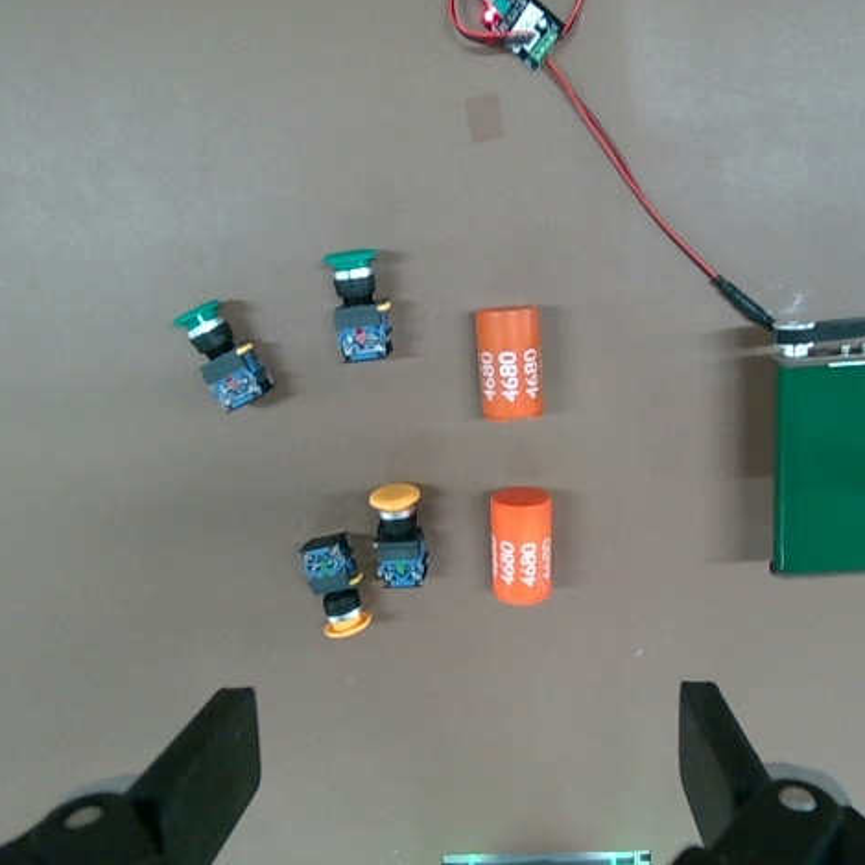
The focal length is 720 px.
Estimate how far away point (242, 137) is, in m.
0.505
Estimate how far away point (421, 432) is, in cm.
56.1
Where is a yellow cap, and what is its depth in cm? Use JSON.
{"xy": [395, 497], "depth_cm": 54.9}
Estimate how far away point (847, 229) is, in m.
0.505
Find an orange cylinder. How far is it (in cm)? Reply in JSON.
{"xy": [522, 509], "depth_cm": 52.8}
